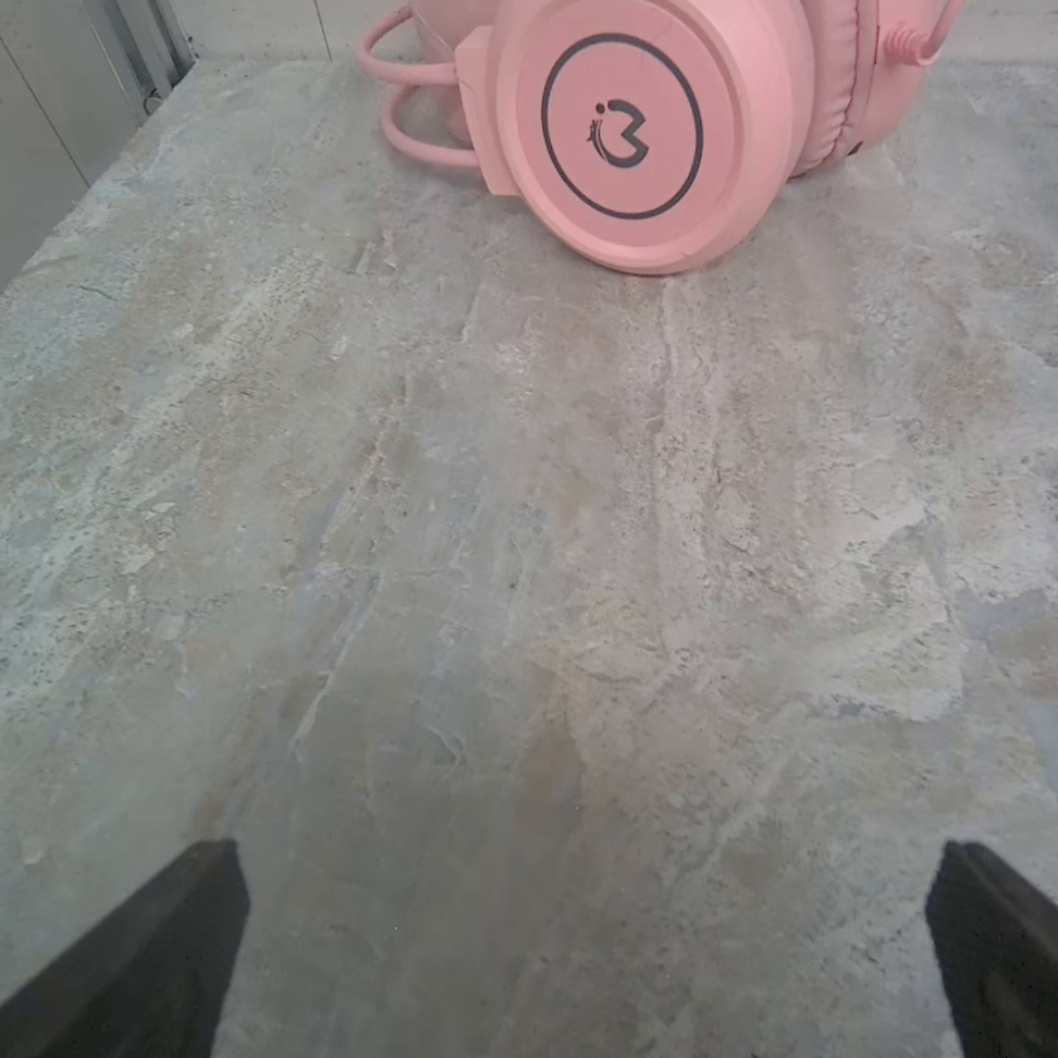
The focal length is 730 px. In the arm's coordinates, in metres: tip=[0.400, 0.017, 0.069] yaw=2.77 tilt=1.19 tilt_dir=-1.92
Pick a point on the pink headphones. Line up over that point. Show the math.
Pink headphones: at (659, 44)
Going straight down, the gripper lands at: (590, 969)
Offset right in the picture ≈ 0.024 m
Offset up in the picture ≈ 0.186 m
Picture right, in the arm's axes = (cos(yaw), sin(yaw)) = (cos(2.77), sin(2.77)) = (-0.932, 0.363)
Picture up, in the arm's axes = (-sin(yaw), cos(yaw)) = (-0.363, -0.932)
Move = offset right × picture right + offset up × picture up = 0.024 × (-0.932, 0.363) + 0.186 × (-0.363, -0.932) = (-0.090, -0.165) m
Goal = tip + move = (0.400, 0.017) + (-0.090, -0.165) = (0.310, -0.148) m
Distance to move = √((-0.090)² + (-0.165)²) = 0.188 m
Already lined up (within 0.02 m)? 0.188 ≥ 0.02, so no
